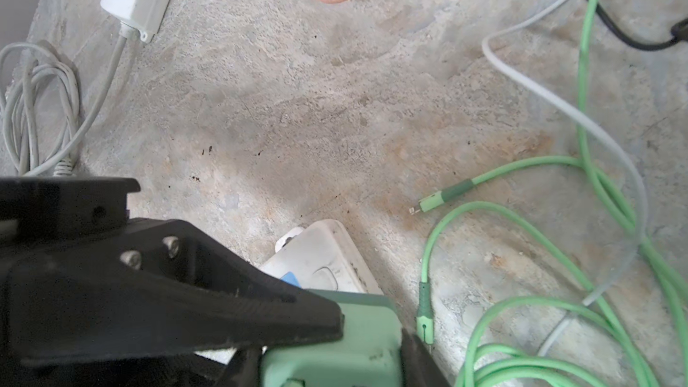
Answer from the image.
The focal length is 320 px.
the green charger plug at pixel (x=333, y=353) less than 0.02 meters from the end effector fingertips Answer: Yes.
